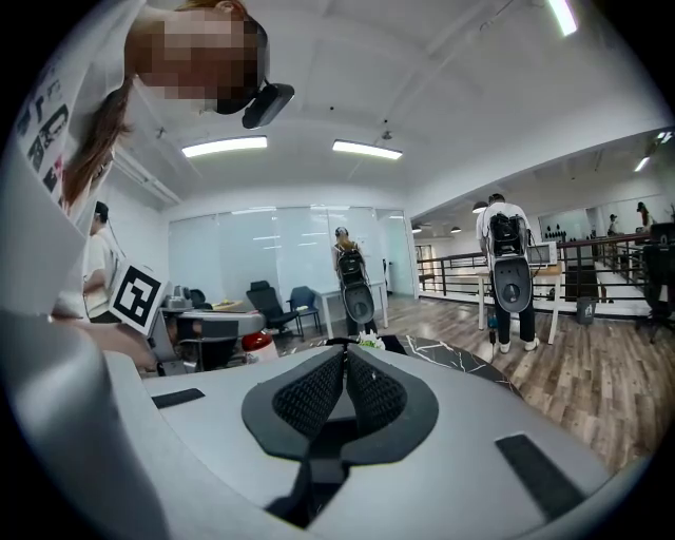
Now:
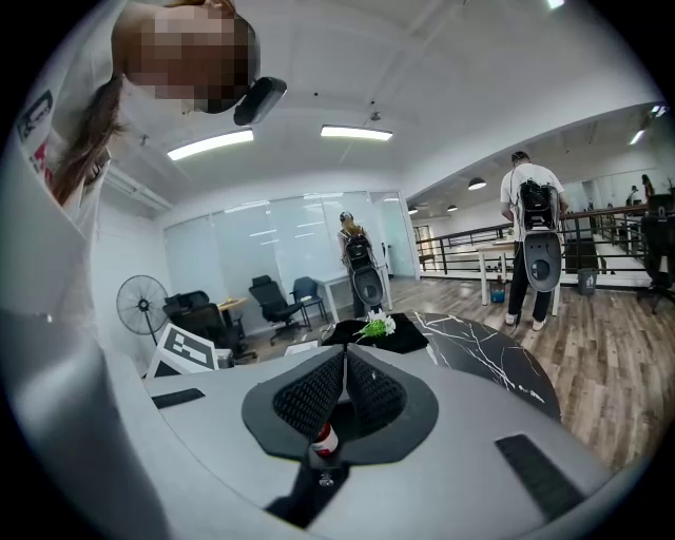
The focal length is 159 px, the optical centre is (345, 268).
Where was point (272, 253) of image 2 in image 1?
[273, 259]
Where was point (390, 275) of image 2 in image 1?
[389, 292]
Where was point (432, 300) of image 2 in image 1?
[429, 320]
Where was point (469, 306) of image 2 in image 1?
[466, 329]
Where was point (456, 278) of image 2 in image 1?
[454, 301]
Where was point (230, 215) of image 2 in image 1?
[236, 217]
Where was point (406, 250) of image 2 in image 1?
[406, 268]
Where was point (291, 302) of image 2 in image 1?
[287, 310]
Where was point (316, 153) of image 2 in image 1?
[326, 166]
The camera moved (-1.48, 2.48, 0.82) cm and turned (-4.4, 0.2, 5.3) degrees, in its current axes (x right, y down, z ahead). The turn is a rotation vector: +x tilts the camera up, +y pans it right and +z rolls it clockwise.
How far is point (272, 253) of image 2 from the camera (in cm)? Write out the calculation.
Match in image 1: (273, 259)
Lens distortion: small
With the camera's turn undone = (273, 259) rotated by (4.4, -0.2, -5.3) degrees = (271, 253)
Parallax in x = 271 - 272 = -1 px, too small to triangulate
Estimated depth ≈ 274.3 cm
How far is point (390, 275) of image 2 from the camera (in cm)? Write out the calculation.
Match in image 1: (389, 292)
Lens distortion: small
With the camera's turn undone = (389, 292) rotated by (4.4, -0.2, -5.3) degrees = (390, 276)
Parallax in y = 276 - 275 = 1 px, too small to triangulate
Estimated depth ≈ 467.7 cm
